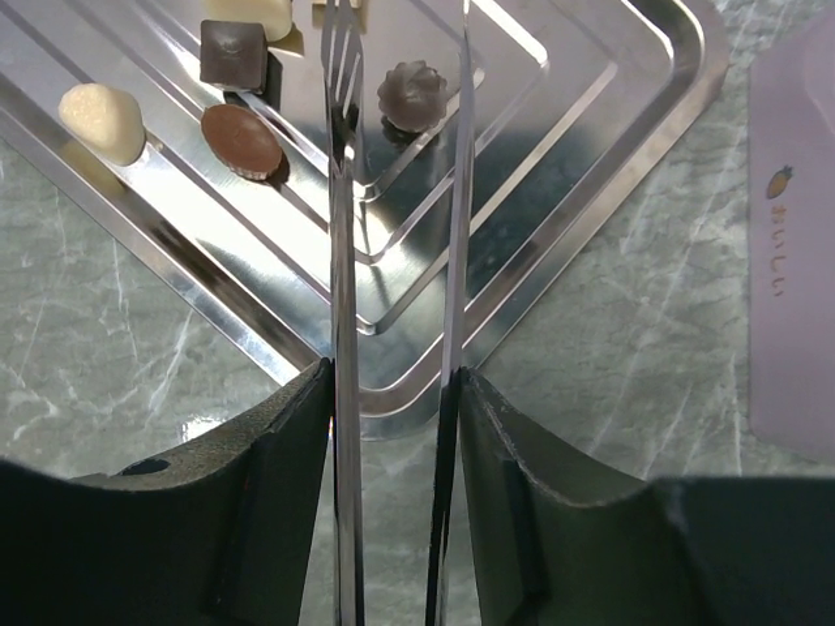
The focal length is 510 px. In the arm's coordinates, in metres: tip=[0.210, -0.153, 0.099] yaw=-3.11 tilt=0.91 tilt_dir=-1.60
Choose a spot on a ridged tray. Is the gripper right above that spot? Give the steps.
Ridged tray: pixel (574, 196)
Where the gripper would land: (390, 359)
Gap right in the image ~ 0.085 m
Gap up in the image ~ 0.077 m
Image right, in the arm's axes = (cos(yaw), sin(yaw)) = (cos(-3.11), sin(-3.11)) = (-1.000, -0.032)
Image up, in the arm's axes = (-sin(yaw), cos(yaw)) = (0.032, -1.000)
Move = gap right * image right + gap up * image up = 0.085 * (-1.000, -0.032) + 0.077 * (0.032, -1.000) = (-0.083, -0.080) m
Goal = tip + move = (0.210, -0.153) + (-0.083, -0.080) = (0.127, -0.233) m
Length of the move = sqrt((-0.083)**2 + (-0.080)**2) = 0.115 m
Lined up (within 0.02 m)? 0.115 >= 0.02, so no
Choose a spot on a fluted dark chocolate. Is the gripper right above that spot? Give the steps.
Fluted dark chocolate: pixel (411, 95)
Where the gripper would land: (390, 359)
Gap right in the image ~ 0.008 m
Gap up in the image ~ 0.116 m
Image right, in the arm's axes = (cos(yaw), sin(yaw)) = (cos(-3.11), sin(-3.11)) = (-1.000, -0.032)
Image up, in the arm's axes = (-sin(yaw), cos(yaw)) = (0.032, -1.000)
Move = gap right * image right + gap up * image up = 0.008 * (-1.000, -0.032) + 0.116 * (0.032, -1.000) = (-0.004, -0.116) m
Goal = tip + move = (0.210, -0.153) + (-0.004, -0.116) = (0.206, -0.269) m
Length of the move = sqrt((-0.004)**2 + (-0.116)**2) = 0.116 m
Lined up (within 0.02 m)? 0.116 >= 0.02, so no
